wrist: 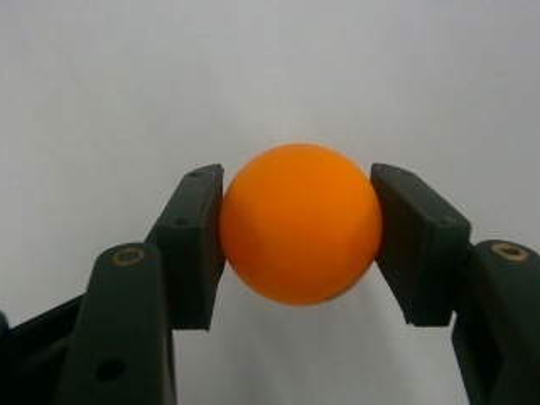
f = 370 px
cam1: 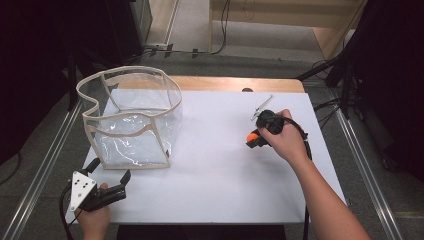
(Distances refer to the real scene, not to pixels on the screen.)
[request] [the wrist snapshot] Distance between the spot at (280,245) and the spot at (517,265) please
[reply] roughly 4.8 cm
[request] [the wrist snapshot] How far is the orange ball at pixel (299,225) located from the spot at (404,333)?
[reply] It comes to 9.2 cm.
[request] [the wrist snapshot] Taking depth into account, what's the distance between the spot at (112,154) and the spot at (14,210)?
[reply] It comes to 5.4 cm.
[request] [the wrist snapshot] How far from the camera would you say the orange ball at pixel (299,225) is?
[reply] The depth is 8.7 cm.
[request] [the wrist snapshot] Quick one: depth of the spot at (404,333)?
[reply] 15.0 cm from the camera.
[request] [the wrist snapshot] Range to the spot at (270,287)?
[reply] The spot at (270,287) sits about 9.1 cm away.
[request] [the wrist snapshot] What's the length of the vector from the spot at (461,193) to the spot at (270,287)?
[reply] approx 10.2 cm
